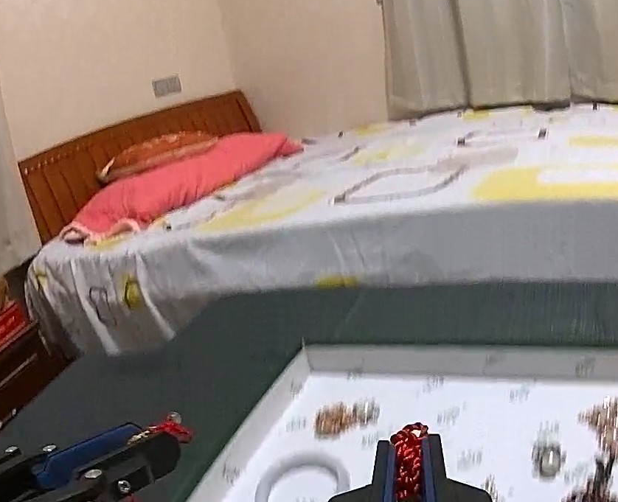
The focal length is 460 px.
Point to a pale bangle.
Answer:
(271, 497)

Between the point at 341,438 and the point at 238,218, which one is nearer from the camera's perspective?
the point at 341,438

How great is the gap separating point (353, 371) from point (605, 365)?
0.216 metres

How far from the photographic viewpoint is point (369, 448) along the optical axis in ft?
0.985

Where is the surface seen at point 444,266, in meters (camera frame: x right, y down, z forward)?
(0.174, 0.018, 0.567)

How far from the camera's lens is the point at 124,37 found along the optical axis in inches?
71.07

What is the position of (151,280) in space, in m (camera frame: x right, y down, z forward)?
(-0.339, 0.050, 0.932)

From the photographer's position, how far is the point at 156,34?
1959mm

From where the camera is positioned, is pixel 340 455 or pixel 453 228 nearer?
pixel 340 455

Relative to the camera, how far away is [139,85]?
1.900 metres

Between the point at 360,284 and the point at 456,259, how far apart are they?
147 millimetres

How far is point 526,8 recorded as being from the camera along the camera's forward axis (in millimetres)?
1472

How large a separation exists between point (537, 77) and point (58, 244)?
5.962ft

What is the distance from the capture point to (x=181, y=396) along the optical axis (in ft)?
1.496

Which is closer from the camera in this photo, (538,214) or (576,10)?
(538,214)

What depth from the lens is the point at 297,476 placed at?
29.6cm

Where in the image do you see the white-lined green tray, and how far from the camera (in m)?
[476, 375], 0.332 m

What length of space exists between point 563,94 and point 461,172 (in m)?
1.162

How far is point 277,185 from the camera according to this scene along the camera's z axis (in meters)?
1.162
